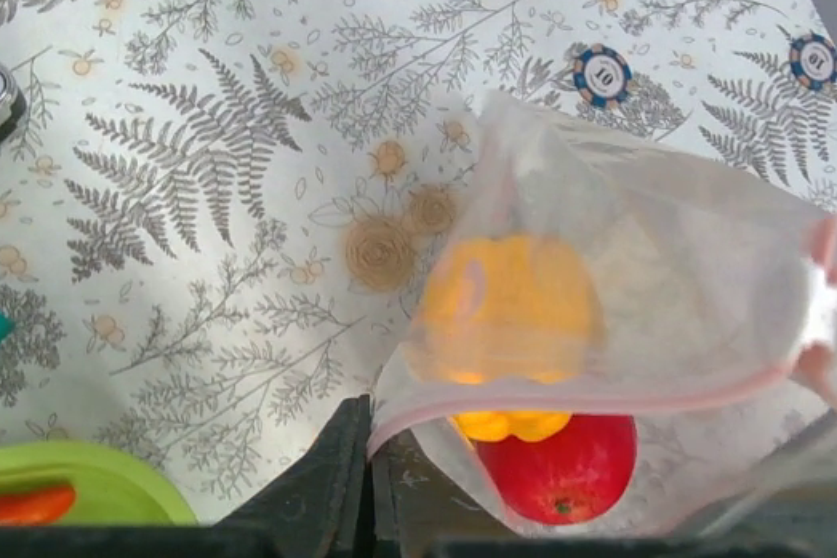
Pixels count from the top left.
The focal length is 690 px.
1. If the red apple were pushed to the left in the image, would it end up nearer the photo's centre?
Yes.
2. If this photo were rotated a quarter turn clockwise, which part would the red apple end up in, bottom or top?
Bottom.
